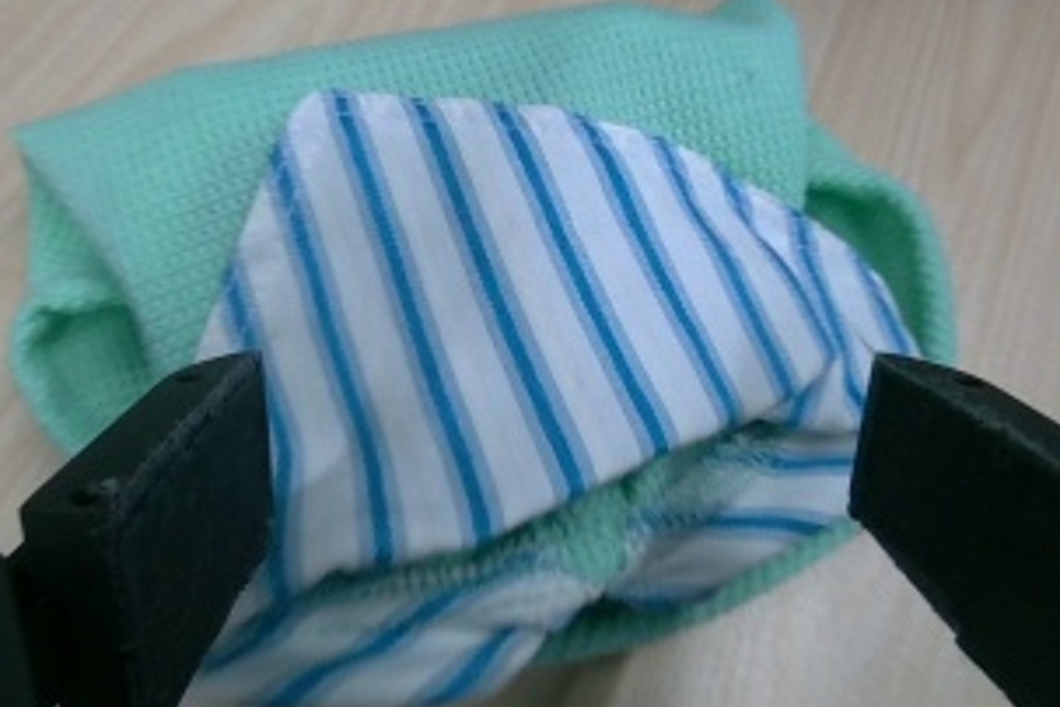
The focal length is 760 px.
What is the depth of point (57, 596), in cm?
6.2
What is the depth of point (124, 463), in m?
0.07
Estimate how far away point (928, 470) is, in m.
0.08
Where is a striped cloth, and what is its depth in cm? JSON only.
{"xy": [536, 306], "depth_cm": 11.4}
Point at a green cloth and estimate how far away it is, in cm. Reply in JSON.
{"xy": [145, 162], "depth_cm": 13.8}
